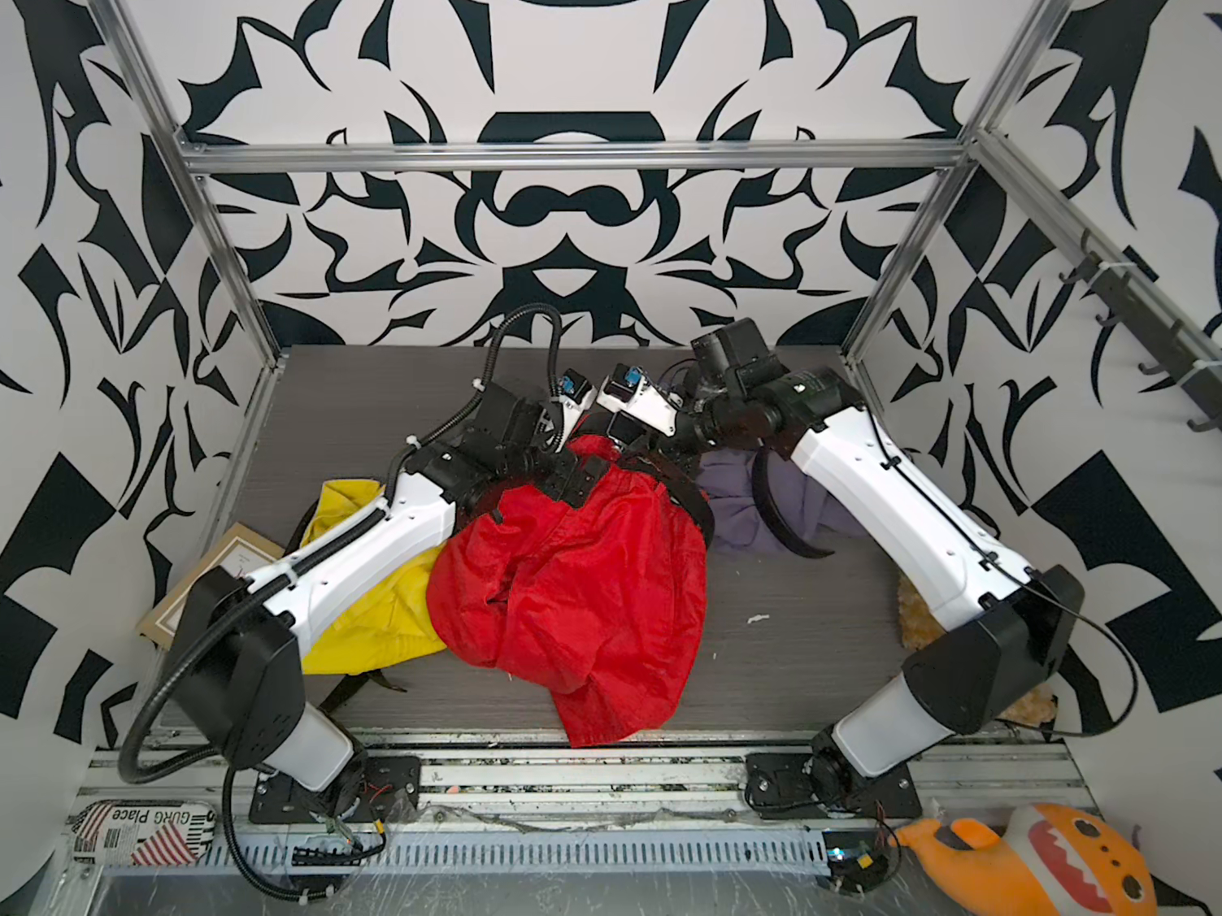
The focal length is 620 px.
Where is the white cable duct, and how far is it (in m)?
(502, 850), 0.716 m
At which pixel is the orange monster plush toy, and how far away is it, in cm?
(1048, 859), 64.8 cm
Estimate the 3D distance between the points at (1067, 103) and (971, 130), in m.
0.131
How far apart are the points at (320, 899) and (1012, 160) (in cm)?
126.9
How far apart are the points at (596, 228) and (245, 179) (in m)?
0.579
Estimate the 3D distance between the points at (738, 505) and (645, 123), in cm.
59.8
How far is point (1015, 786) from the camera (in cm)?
77.1
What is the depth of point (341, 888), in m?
0.689
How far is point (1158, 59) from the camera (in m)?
0.680
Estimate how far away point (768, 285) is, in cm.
116.6
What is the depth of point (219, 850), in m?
0.714
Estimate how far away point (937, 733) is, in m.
0.517
